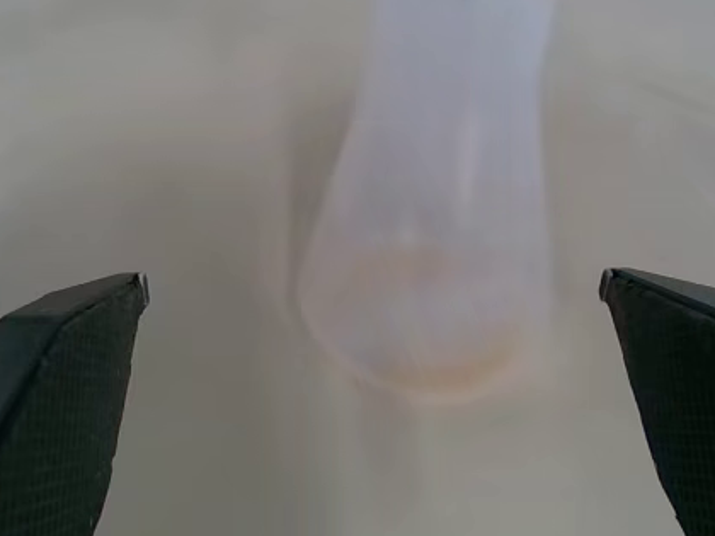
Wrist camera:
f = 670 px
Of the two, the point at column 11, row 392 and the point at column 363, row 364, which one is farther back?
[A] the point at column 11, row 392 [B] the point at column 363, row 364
B
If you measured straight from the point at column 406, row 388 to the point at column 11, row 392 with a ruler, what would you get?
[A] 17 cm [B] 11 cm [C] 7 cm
A
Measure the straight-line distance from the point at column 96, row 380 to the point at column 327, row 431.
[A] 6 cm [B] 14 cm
B
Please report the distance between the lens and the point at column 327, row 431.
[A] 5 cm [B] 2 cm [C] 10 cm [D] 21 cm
D
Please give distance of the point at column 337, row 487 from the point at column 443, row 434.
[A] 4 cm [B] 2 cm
A
